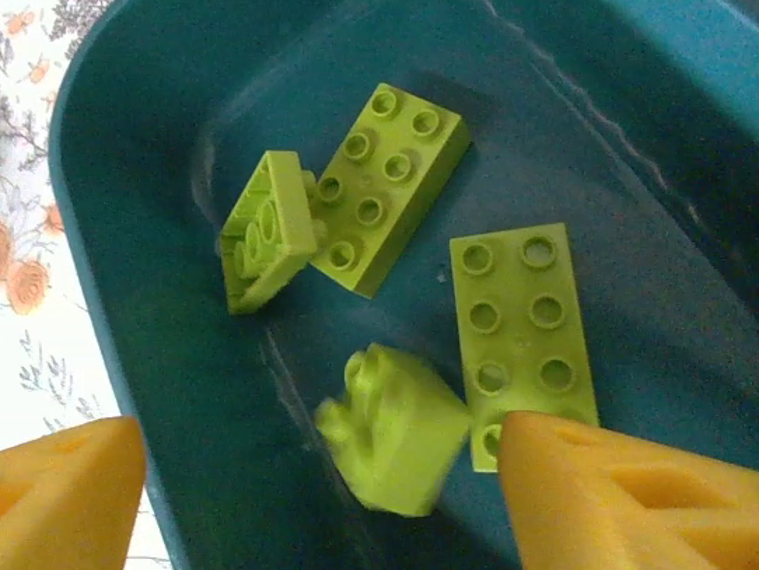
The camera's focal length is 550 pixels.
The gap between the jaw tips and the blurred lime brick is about 4.8 centimeters.
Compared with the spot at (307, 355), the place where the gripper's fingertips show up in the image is lower.
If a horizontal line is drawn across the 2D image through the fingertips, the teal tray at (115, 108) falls above it.
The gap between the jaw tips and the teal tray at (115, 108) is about 14.7 centimeters.
